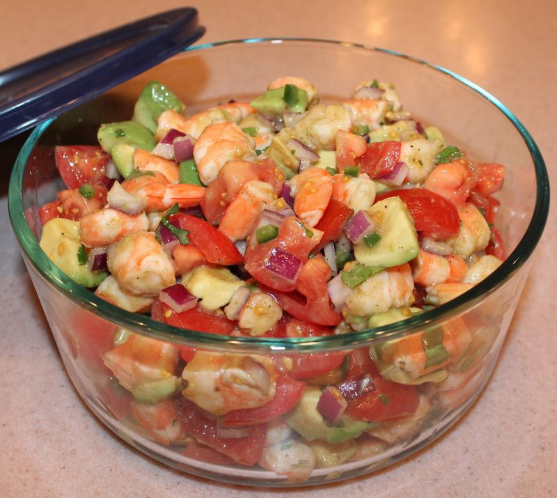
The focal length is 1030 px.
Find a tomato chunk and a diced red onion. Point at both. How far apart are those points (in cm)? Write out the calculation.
Tomato chunk: pixel (428, 211), depth ~ 35.7 cm
Diced red onion: pixel (177, 298), depth ~ 33.8 cm
Gap across the image ~ 9.0 cm
Depth gap = 35.7 - 33.8 = 1.9 cm
Straight-line distance = sqrt(gap across the image**2 + depth gap**2) = sqrt(9.0**2 + 1.9**2) = 9.2 cm
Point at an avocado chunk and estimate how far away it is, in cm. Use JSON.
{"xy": [319, 425], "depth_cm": 32.4}
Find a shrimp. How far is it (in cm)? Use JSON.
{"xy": [202, 118], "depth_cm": 40.8}
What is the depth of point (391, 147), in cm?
37.6
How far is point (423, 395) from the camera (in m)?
0.337
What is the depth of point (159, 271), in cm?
34.2
